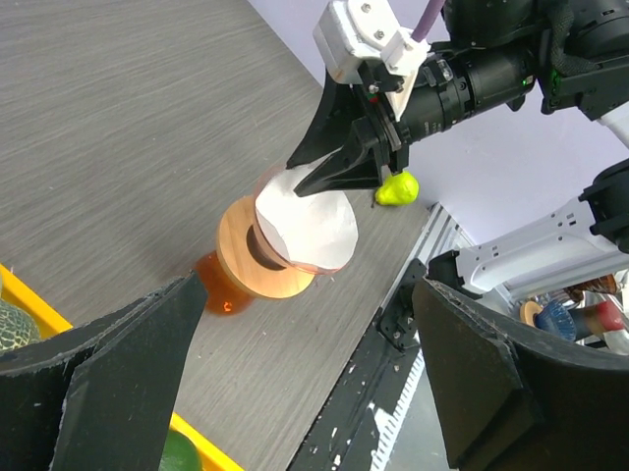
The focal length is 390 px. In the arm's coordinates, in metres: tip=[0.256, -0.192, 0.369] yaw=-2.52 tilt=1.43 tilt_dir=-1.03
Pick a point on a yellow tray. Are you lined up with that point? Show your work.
Yellow tray: at (16, 293)
Going straight down, the gripper lands at: (131, 398)
Error right in the picture ≈ -0.124 m
Error up in the picture ≈ 0.069 m
Picture right, in the arm's axes = (cos(yaw), sin(yaw)) = (cos(-2.52), sin(-2.52)) = (-0.813, -0.582)
Picture up, in the arm's axes = (-sin(yaw), cos(yaw)) = (0.582, -0.813)
Move = error right · picture right + error up · picture up = -0.124 · (-0.813, -0.582) + 0.069 · (0.582, -0.813) = (0.141, 0.016) m
New position = tip + move = (0.256, -0.192) + (0.141, 0.016) = (0.397, -0.176) m
Distance to move = √(0.141² + 0.016²) = 0.142 m
Lined up (within 0.02 m)? 0.142 ≥ 0.02, so no
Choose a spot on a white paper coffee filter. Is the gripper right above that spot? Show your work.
White paper coffee filter: at (309, 230)
Going straight down, the gripper lands at: (131, 398)
Error right in the picture ≈ 0.081 m
Error up in the picture ≈ 0.120 m
Picture right, in the arm's axes = (cos(yaw), sin(yaw)) = (cos(-2.52), sin(-2.52)) = (-0.813, -0.582)
Picture up, in the arm's axes = (-sin(yaw), cos(yaw)) = (0.582, -0.813)
Move = error right · picture right + error up · picture up = 0.081 · (-0.813, -0.582) + 0.120 · (0.582, -0.813) = (0.004, -0.145) m
New position = tip + move = (0.256, -0.192) + (0.004, -0.145) = (0.260, -0.337) m
Distance to move = √(0.004² + (-0.145)²) = 0.145 m
Lined up (within 0.02 m)? 0.145 ≥ 0.02, so no
